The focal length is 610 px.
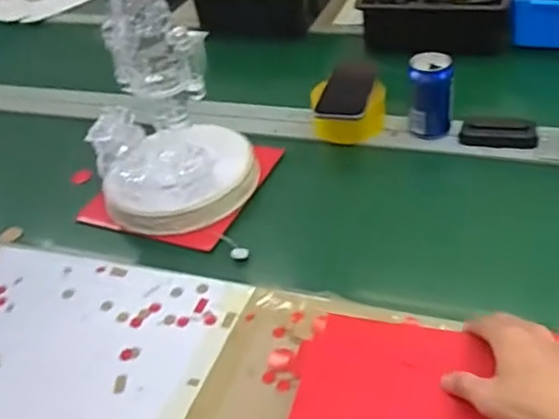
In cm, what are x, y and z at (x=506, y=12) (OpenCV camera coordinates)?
(40.4, -35.0, 103.2)

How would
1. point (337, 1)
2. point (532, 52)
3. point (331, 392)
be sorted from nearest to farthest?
1. point (331, 392)
2. point (532, 52)
3. point (337, 1)

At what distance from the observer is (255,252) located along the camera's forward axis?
2.906 feet

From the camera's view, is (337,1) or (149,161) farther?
(337,1)

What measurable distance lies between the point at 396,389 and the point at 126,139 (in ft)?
1.700

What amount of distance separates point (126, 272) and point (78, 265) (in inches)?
2.57

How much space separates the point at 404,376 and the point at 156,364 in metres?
0.273

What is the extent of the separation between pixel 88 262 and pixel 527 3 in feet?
2.688

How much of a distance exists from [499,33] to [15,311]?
896 mm

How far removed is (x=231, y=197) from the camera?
0.826 metres

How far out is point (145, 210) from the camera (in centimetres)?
80.9

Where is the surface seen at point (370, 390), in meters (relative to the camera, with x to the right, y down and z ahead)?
(0.076, 0.150, 0.511)

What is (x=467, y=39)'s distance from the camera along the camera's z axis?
1.093 meters

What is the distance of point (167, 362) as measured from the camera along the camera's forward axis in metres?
0.655

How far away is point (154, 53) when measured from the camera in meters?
0.746

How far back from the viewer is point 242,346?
0.650 m

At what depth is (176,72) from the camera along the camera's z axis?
0.776m

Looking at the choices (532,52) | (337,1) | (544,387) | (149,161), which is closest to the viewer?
(544,387)

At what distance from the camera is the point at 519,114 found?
1141 millimetres

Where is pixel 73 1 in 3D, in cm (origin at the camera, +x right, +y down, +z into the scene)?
(-54.6, -55.4, 161.2)

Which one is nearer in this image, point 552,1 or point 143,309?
point 143,309

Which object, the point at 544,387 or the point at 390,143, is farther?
the point at 390,143

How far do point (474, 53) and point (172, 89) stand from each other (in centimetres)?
61.0
